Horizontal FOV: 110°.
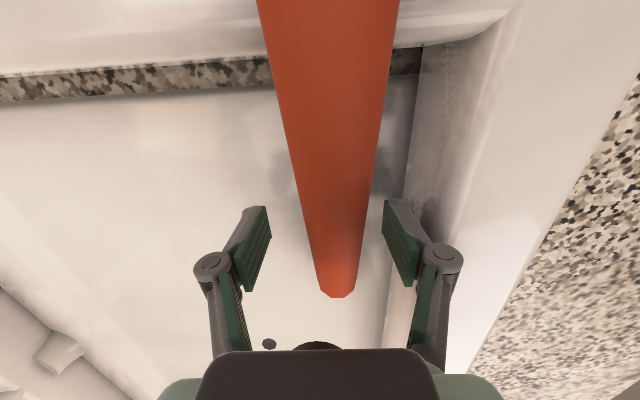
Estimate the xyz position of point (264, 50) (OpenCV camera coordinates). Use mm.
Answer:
(-19, -51, 78)

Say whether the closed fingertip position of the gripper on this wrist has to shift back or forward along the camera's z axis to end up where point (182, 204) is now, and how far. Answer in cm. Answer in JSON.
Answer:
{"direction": "forward", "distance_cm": 3.5}

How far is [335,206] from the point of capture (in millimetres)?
84

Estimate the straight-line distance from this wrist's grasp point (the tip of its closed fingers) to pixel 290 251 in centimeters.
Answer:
6.7

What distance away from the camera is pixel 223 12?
2.66 inches

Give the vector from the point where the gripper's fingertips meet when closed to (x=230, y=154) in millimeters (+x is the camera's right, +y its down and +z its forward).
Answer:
(-62, -46, 13)

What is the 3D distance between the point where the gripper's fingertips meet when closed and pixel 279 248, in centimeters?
6.9

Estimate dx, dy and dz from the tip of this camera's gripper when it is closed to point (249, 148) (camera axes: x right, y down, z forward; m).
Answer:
(-0.048, -0.049, 0.011)

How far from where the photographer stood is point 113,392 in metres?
0.339

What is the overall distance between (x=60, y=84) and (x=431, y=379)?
0.219m

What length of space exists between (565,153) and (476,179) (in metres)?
0.031

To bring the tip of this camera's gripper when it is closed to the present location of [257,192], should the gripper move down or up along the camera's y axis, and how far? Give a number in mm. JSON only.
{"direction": "up", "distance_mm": 22}

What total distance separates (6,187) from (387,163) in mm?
276

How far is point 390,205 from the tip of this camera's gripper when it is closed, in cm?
3.9

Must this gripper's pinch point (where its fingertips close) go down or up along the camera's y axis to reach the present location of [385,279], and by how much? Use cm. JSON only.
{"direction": "down", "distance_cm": 5.5}

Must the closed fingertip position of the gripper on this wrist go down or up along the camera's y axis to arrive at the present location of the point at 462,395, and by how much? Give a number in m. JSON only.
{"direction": "down", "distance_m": 0.021}

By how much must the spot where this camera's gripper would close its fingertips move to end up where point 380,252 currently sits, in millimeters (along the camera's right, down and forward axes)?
(46, 27, 52)

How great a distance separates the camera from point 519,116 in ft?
0.260

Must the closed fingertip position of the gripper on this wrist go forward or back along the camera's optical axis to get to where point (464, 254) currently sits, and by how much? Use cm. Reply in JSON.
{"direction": "back", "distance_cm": 2.3}

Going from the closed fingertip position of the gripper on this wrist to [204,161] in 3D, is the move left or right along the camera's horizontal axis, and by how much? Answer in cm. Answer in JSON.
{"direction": "left", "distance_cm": 8.0}
